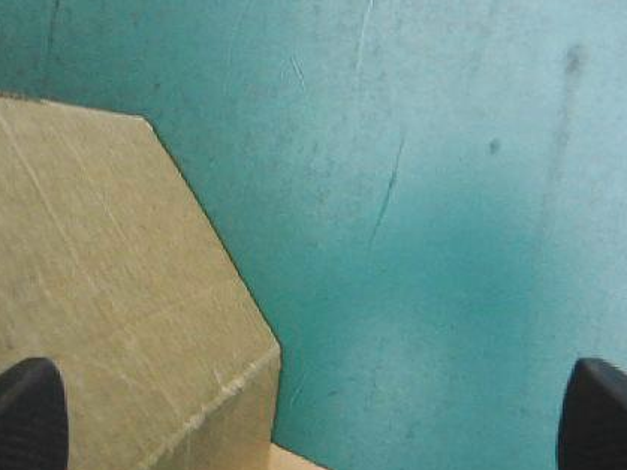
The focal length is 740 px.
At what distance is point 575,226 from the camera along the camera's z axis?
0.831ft

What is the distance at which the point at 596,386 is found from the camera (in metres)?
0.109

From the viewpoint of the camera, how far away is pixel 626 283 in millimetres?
251

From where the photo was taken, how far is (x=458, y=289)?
262 mm

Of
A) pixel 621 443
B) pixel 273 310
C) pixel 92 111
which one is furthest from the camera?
pixel 273 310

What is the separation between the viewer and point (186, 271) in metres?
0.239

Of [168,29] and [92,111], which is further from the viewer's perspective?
[168,29]

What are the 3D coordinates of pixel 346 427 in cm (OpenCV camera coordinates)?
(1.2, 7.0, 27.3)

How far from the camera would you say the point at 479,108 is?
0.256 m

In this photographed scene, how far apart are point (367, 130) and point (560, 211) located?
72 mm

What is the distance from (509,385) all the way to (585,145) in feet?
0.283

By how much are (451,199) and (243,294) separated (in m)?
0.082

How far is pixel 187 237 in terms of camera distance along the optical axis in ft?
0.835

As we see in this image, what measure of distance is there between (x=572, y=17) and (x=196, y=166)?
0.465 feet

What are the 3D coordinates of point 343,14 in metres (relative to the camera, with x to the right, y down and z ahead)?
(0.011, -0.079, 0.263)

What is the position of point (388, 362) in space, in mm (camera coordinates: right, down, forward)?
(27, 46, 269)

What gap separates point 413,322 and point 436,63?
9.2 cm

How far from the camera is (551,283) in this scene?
0.840ft

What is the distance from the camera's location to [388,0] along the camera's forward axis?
0.852ft

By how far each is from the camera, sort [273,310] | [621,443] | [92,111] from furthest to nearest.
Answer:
[273,310], [92,111], [621,443]

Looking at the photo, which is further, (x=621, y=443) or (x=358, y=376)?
(x=358, y=376)

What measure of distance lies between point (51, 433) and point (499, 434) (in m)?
0.185

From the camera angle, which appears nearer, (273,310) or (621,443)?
(621,443)
